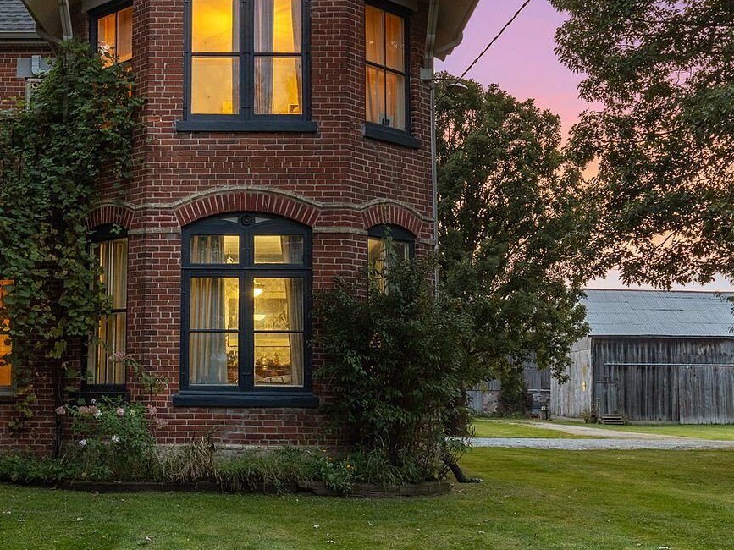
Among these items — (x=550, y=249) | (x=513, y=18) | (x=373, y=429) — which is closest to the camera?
(x=373, y=429)

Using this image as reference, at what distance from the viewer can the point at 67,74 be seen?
12868 millimetres

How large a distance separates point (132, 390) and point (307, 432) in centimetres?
227

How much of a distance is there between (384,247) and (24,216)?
189 inches

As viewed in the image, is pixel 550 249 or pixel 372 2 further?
pixel 550 249

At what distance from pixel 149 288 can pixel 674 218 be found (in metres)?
11.8

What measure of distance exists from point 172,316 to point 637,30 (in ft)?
38.5

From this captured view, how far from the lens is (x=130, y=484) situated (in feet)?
37.7

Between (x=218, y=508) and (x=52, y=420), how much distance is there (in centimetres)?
400

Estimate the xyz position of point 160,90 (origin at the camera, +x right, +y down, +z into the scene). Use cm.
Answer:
(-269, -242, 1260)

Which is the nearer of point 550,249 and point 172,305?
point 172,305

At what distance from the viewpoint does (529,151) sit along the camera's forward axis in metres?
23.7

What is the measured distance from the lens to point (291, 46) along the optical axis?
12975 millimetres

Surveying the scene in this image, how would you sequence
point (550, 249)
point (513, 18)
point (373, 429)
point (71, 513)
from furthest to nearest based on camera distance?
point (550, 249)
point (513, 18)
point (373, 429)
point (71, 513)

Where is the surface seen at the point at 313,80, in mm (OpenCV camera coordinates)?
(-707, -2534, 12857)

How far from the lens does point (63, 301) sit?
1250 centimetres

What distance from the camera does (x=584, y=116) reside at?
69.6ft

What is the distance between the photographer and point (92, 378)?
42.4 ft

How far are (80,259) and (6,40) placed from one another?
479 centimetres

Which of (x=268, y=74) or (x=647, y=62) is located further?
(x=647, y=62)

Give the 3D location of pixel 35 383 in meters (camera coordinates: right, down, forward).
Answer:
(-4.50, 1.49, 13.01)

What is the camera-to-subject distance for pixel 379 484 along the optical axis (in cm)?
1177

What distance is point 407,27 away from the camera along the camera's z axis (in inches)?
563
